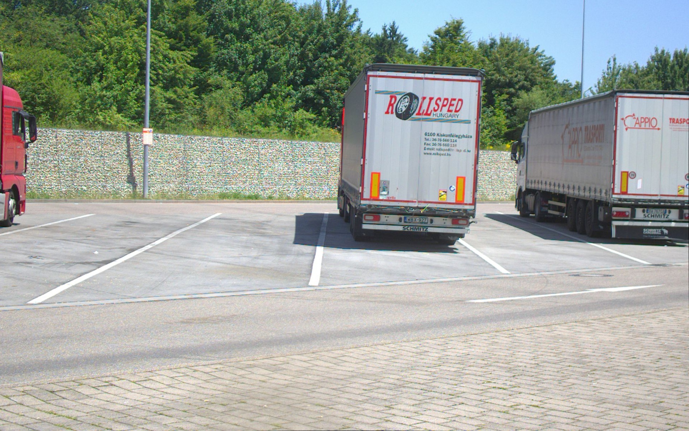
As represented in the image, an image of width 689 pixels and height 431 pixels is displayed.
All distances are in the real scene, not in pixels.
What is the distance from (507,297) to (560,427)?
998 cm

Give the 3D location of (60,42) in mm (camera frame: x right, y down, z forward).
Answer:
(-11919, -7089, 52098)

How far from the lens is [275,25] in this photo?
191 ft

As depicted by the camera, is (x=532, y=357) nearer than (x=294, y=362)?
No

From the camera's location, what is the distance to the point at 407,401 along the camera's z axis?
26.9ft

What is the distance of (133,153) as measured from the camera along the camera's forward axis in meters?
48.3

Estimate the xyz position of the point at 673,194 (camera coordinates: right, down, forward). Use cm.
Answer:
(859, -43, 3191)

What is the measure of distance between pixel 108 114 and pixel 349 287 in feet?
108

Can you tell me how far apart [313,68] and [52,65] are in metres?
15.0

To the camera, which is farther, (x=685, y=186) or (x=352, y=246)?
(x=685, y=186)

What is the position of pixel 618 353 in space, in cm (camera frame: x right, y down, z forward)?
(236, 120, 1048)

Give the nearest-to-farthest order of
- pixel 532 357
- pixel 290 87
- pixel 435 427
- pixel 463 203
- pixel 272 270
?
pixel 435 427 < pixel 532 357 < pixel 272 270 < pixel 463 203 < pixel 290 87

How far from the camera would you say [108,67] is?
170 ft

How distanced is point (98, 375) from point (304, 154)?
149 feet

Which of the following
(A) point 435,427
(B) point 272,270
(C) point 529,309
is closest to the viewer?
(A) point 435,427

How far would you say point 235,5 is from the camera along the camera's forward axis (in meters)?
57.4

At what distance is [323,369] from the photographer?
9.30m

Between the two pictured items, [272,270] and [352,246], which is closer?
[272,270]

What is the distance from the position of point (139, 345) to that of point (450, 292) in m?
7.39

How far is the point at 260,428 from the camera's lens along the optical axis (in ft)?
23.5

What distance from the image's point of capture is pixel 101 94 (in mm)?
50191

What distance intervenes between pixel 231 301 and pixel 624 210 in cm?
1811

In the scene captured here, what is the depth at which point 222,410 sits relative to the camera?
7.66 m
